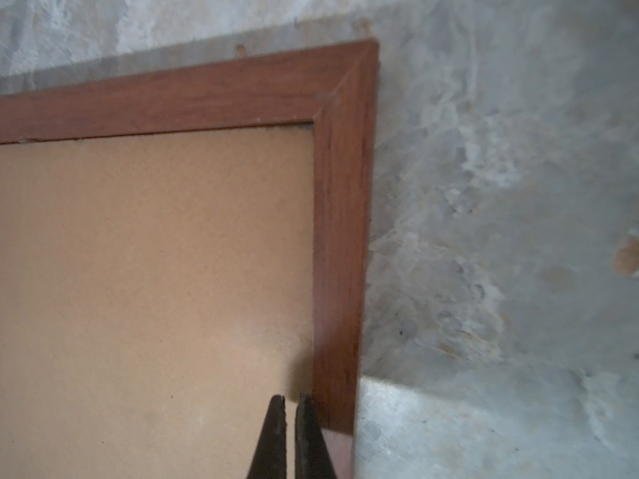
From where this photo was taken, how far away is the spot at (144, 418)? Round it.
about 13 centimeters
Can you estimate how far the backing board at (112, 290) is from the spot at (183, 373)? Round it.
about 5 centimeters
Tell me which of the spot at (183, 373) and the spot at (559, 127) is more distant from the lens.
the spot at (183, 373)
Give me the direct distance from the spot at (474, 182) to the spot at (559, 127). Round it.
about 2 centimeters
